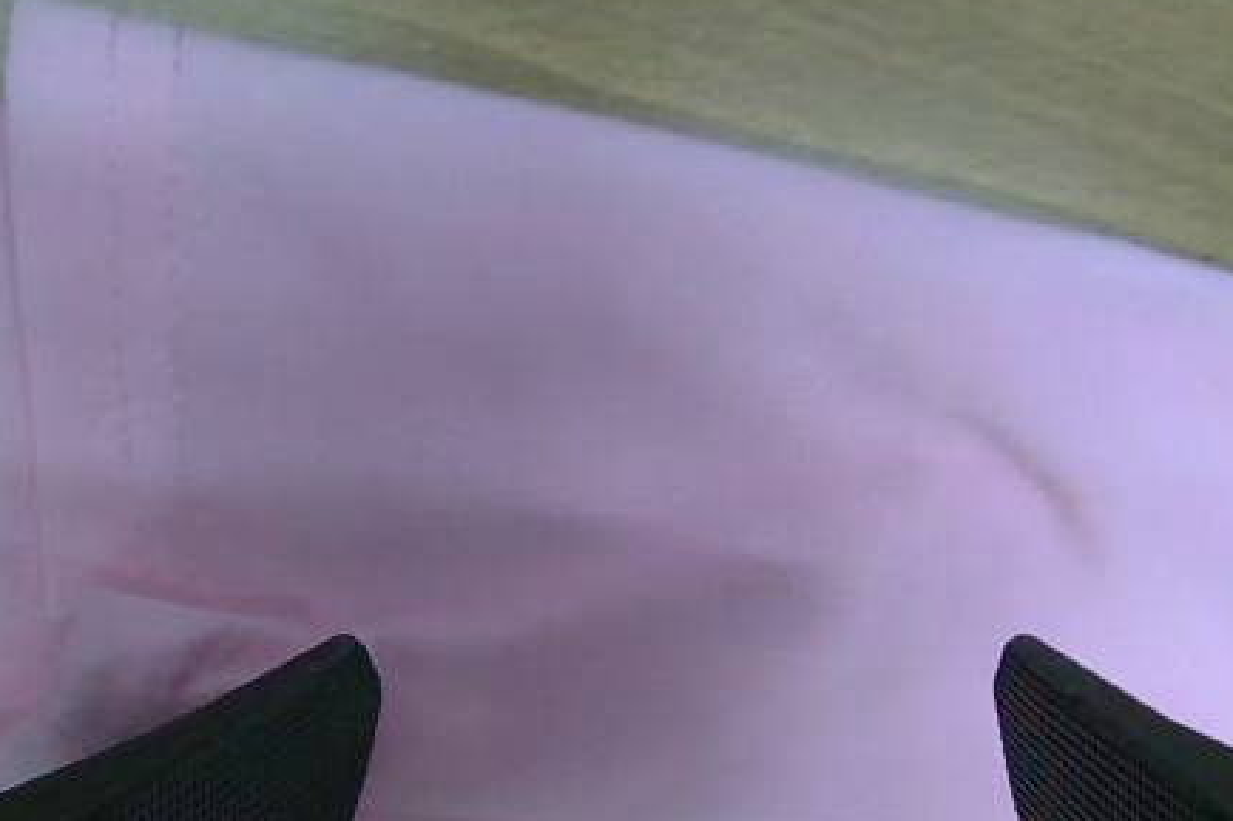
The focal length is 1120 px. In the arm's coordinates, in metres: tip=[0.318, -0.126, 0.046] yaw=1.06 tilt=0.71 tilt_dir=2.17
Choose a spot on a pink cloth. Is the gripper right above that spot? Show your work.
Pink cloth: at (683, 453)
Going straight down, the gripper lands at: (618, 595)
Gap right in the image ≈ 0.011 m
Gap up in the image ≈ 0.022 m
Image right, in the arm's axes = (cos(yaw), sin(yaw)) = (cos(1.06), sin(1.06)) = (0.489, 0.872)
Image up, in the arm's axes = (-sin(yaw), cos(yaw)) = (-0.872, 0.489)
Move = gap right * image right + gap up * image up = 0.011 * (0.489, 0.872) + 0.022 * (-0.872, 0.489) = (-0.014, 0.020) m
New position = tip + move = (0.318, -0.126) + (-0.014, 0.020) = (0.304, -0.106) m
Distance to move = sqrt((-0.014)^2 + 0.020^2) = 0.024 m
Lined up (within 0.02 m)? 0.024 >= 0.02, so no
